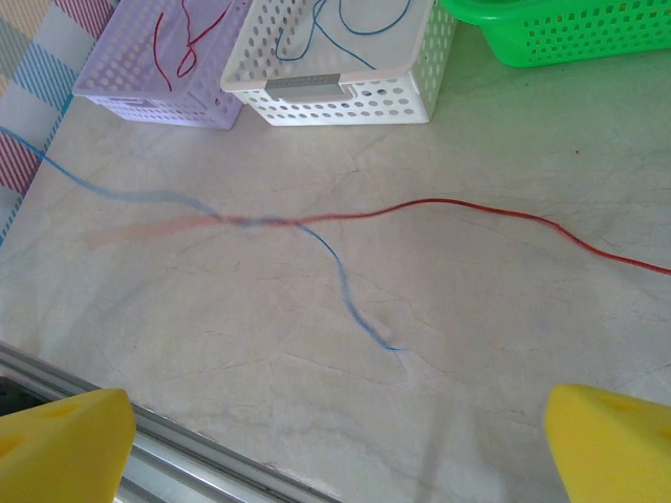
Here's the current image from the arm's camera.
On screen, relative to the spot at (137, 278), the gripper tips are lower.
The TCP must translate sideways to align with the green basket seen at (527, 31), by 14.1 cm to the right.
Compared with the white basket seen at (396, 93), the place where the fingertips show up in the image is lower.
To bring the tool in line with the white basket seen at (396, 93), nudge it right.
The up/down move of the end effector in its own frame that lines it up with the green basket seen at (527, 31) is 8.6 cm up.
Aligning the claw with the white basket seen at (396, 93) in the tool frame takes 5.3 cm to the right and 4.0 cm up.
